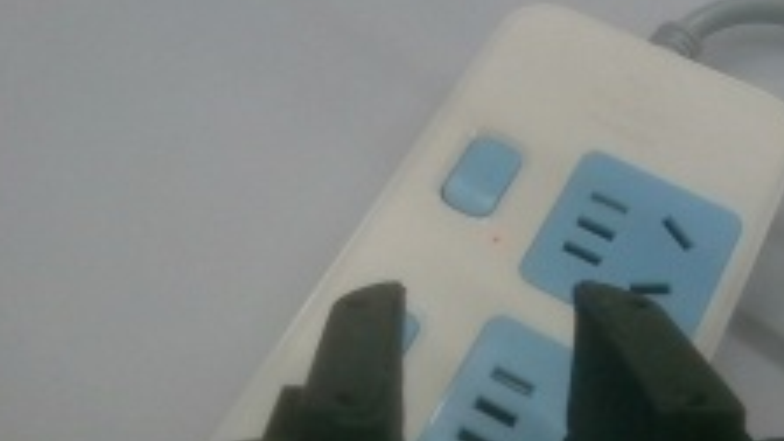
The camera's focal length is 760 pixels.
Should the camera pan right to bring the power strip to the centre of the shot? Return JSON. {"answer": "yes"}
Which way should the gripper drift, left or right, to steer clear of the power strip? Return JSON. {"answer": "left"}
